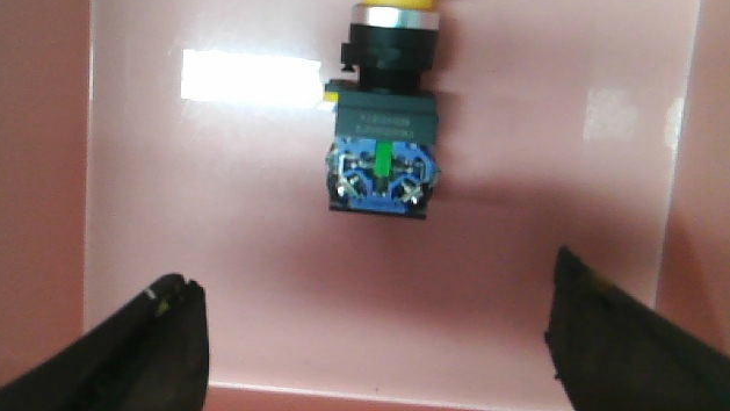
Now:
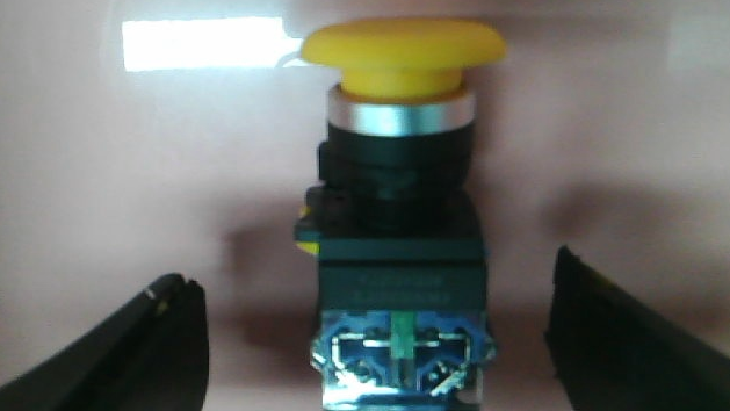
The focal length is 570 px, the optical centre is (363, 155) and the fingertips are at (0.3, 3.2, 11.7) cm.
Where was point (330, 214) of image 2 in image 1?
[346, 81]
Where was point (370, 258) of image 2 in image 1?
[369, 105]
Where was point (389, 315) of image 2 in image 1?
[376, 142]
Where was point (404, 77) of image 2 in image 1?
out of view
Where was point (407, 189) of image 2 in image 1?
[395, 62]
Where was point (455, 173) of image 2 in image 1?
[424, 58]
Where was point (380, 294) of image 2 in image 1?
[372, 128]
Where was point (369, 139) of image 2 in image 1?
[374, 28]
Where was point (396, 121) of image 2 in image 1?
[391, 17]
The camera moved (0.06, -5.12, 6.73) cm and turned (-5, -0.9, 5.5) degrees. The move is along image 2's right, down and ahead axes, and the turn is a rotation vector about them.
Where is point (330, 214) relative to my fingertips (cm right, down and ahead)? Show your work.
Same point in image 1: (346, 81)
Lens distortion: small
Corrected for the turn = (346, 81) rotated by (5, 0.9, -5.5) degrees = (345, 31)
Shift in y = 31 - 214 = -183 px
Pixels from centre = 31 - 155 = -124 px
Depth = (focal length * move down - pixels from centre * move ahead) / shift = (570 * (-5.12) - (-124) * 6.73) / (-183) = (-2918.4 - (-834.52)) / (-183) = -2083.88 / (-183) = 11.4 cm
Right of the camera = (x - centre x) * depth / focal length = (330 - 363) * 11.4 / 570 = -0.7 cm
Down from the camera = (y - centre y) * depth / focal length = (214 - 155) * 11.4 / 570 = 1.2 cm
From the fingertips = (right, down, depth) - fingertips = (-0.7, 1.2, 11.4) - (0.3, 3.2, 11.7) = (-1.0, -2.0, -0.3) cm
Would closing now pinch that exact spot? no
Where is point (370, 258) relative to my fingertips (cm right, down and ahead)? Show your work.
Same point in image 1: (369, 105)
Lens distortion: small
Corrected for the turn = (369, 105) rotated by (5, 0.9, -5.5) degrees = (371, 54)
Shift in y = 54 - 258 = -204 px
Pixels from centre = 54 - 155 = -101 px
Depth = (focal length * move down - pixels from centre * move ahead) / shift = (570 * (-5.12) - (-101) * 6.73) / (-204) = (-2918.4 - (-679.73)) / (-204) = -2238.67 / (-204) = 11.0 cm
Right of the camera = (x - centre x) * depth / focal length = (370 - 363) * 11.0 / 570 = 0.1 cm
Down from the camera = (y - centre y) * depth / focal length = (258 - 155) * 11.0 / 570 = 2.0 cm
From the fingertips = (right, down, depth) - fingertips = (0.1, 2.0, 11.0) - (0.3, 3.2, 11.7) = (-0.2, -1.2, -0.7) cm
Would closing now pinch that exact spot? maybe
